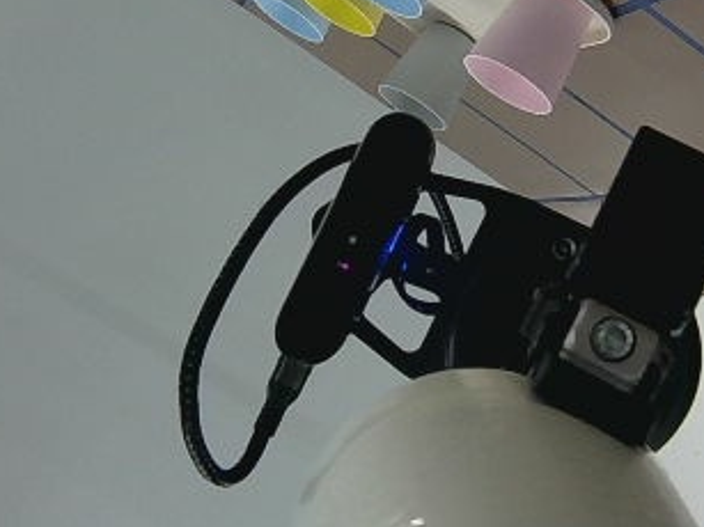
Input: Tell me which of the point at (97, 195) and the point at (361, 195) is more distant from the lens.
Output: The point at (97, 195).
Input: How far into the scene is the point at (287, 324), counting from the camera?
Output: About 33.1 centimeters.
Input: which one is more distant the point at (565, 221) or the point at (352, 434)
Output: The point at (565, 221).
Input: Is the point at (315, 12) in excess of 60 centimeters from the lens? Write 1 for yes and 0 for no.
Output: 1
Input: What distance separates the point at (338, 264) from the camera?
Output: About 33.2 centimeters.
